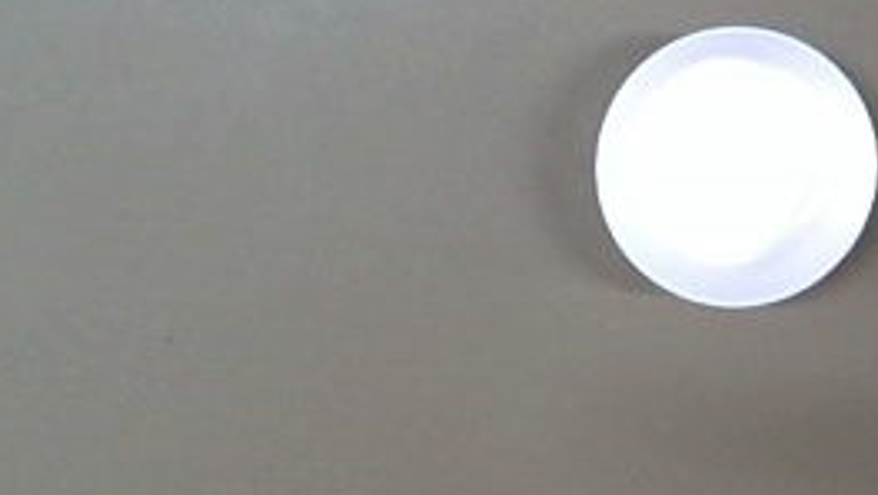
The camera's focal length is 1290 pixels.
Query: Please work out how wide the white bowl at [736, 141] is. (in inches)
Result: 4.8 inches
